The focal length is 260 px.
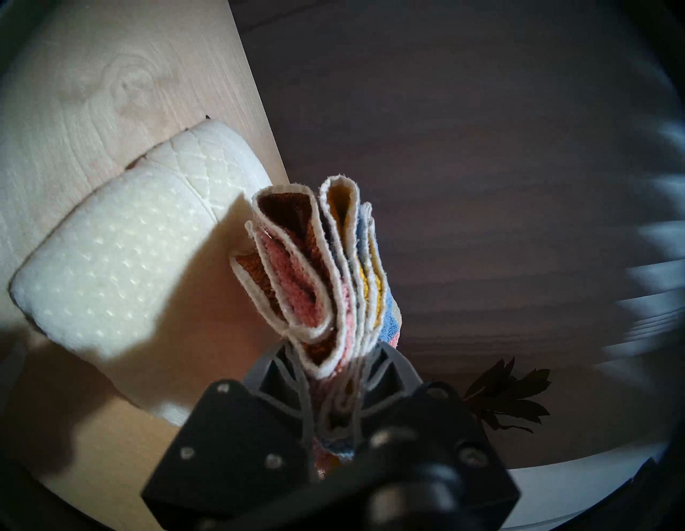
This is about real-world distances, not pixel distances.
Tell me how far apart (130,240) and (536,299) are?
1.36 metres

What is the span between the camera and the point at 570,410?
1064 millimetres

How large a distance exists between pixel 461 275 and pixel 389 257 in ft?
1.01

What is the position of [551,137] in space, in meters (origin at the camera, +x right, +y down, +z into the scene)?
(0.652, -0.385, 0.679)

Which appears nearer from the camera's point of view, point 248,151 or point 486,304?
point 248,151

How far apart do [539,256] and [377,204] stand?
0.66 metres

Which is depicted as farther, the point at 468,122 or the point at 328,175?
the point at 328,175

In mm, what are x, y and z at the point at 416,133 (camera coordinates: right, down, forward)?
(242, -402, 767)

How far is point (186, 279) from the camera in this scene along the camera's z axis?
0.467 feet

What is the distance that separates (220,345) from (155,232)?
8.0cm

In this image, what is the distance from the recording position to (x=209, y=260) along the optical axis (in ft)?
0.52

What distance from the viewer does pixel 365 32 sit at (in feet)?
2.05

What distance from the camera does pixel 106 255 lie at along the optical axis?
0.336ft

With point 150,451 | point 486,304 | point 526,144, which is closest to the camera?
point 150,451

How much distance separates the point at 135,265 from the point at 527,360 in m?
1.73

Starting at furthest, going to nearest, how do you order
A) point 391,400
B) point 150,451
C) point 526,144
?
point 526,144 → point 150,451 → point 391,400

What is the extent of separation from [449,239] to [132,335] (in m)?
1.00

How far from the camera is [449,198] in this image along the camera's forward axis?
2.847ft

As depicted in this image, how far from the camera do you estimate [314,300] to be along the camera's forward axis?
0.335 feet

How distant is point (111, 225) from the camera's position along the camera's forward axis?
10.7 cm

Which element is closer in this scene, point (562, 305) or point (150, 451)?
point (150, 451)

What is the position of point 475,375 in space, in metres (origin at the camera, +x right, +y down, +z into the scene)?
(0.809, 0.652, 1.435)

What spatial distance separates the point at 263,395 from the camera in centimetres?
7.8
